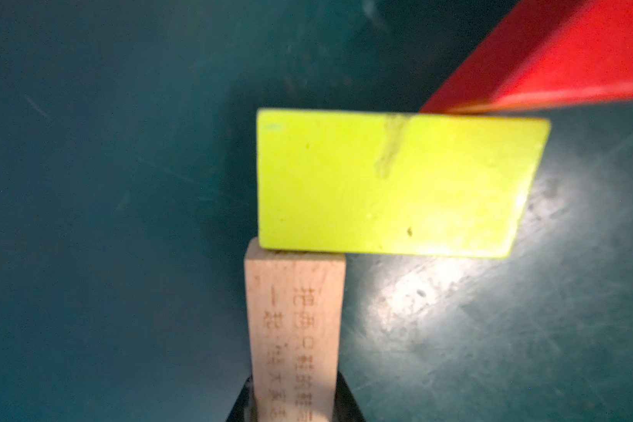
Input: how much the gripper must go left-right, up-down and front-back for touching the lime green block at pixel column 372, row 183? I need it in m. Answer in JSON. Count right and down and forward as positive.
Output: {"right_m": 0.017, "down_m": -0.069, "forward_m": -0.007}
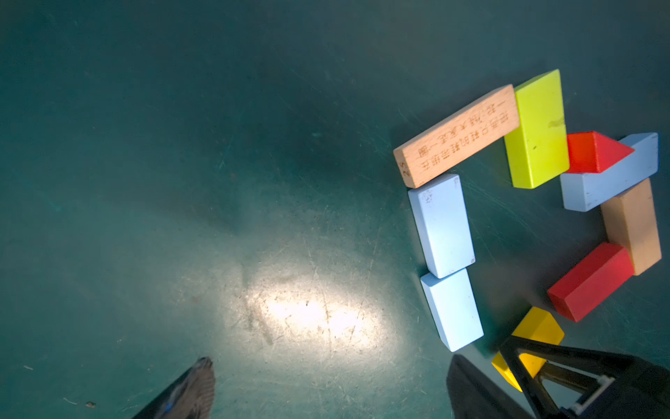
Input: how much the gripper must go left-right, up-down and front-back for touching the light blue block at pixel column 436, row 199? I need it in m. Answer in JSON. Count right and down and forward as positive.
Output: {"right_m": 0.065, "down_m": -0.031, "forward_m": 0.074}
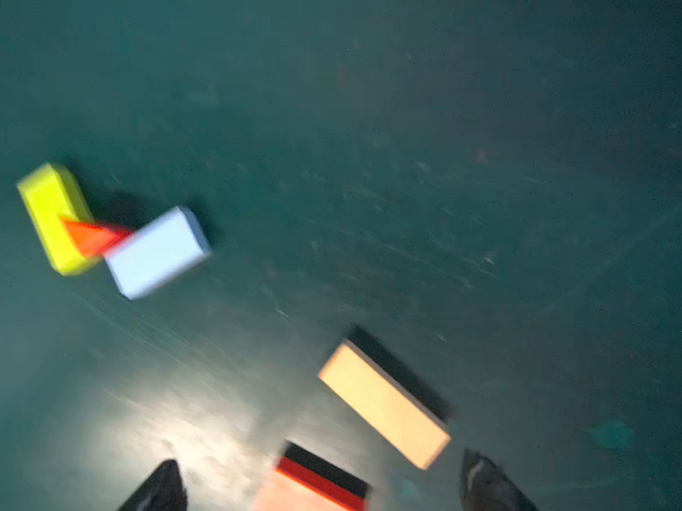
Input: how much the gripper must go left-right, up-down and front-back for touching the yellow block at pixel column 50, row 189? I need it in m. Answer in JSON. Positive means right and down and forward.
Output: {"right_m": -0.185, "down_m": -0.022, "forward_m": 0.197}
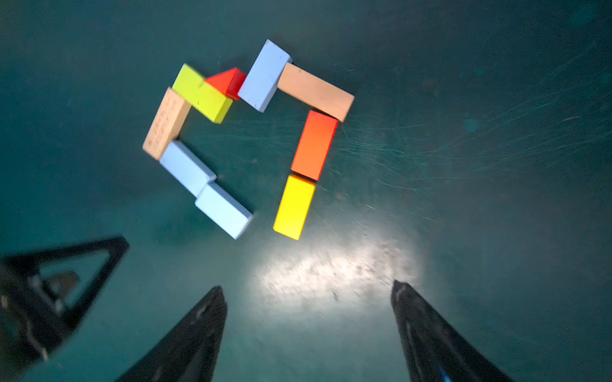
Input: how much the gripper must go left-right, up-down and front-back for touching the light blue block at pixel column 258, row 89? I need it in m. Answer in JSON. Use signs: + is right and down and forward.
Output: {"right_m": -0.053, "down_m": -0.073, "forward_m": 0.175}
